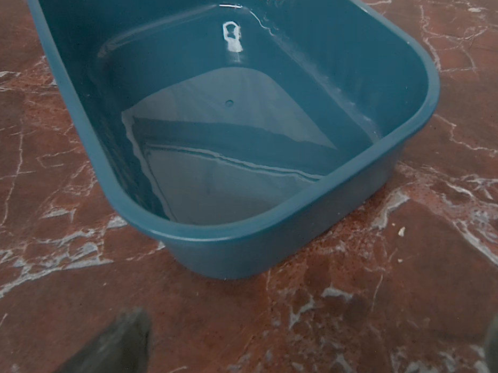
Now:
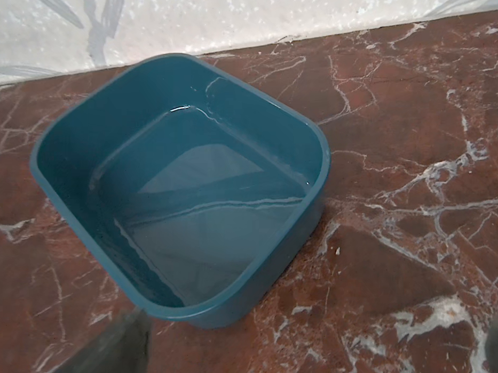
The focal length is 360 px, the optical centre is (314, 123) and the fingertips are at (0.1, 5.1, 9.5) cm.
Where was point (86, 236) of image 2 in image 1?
[76, 106]
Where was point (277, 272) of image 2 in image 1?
[314, 232]
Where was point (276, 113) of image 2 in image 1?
[366, 23]
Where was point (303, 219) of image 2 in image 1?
[367, 174]
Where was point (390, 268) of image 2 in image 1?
[477, 279]
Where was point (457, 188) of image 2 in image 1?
out of view
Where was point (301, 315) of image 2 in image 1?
[335, 301]
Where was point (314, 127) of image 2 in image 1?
[421, 50]
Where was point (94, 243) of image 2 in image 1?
[83, 116]
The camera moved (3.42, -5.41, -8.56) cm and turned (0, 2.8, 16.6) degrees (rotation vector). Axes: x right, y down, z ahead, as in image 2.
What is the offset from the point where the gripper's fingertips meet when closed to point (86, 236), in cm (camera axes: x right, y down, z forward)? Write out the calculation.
In image 1: (76, 106)
Lens distortion: small, but non-square pixels can throw off triangulation
Estimated depth ≈ 24.7 cm
Right of the camera ≈ -15.6 cm
Down from the camera ≈ 7.2 cm
Offset = (right, down, depth) - fingertips = (-15.6, 7.2, 24.7) - (0.1, 5.1, 9.5) = (-15.7, 2.1, 15.2) cm
Between the fingers? no
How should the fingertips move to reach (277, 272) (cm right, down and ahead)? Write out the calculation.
In image 1: (314, 232)
Lens distortion: small
Corrected for the turn = (314, 232) rotated by (0, -2.8, -16.6) degrees = (328, 230)
Disparity in x = 328 - 277 = 51 px
Pixels from centre = 328 - 314 = 14 px
Depth = (focal length × move right - pixels from centre × move ahead) / disparity = (360 × 3.42 - 14 × (-8.56)) / 51 = (1231.2 - (-119.84)) / 51 = 1351.04 / 51 = 26.5 cm
Right of the camera ≈ -2.7 cm
Down from the camera ≈ 10.2 cm
Offset = (right, down, depth) - fingertips = (-2.7, 10.2, 26.5) - (0.1, 5.1, 9.5) = (-2.8, 5.1, 17.0) cm
Between the fingers? no
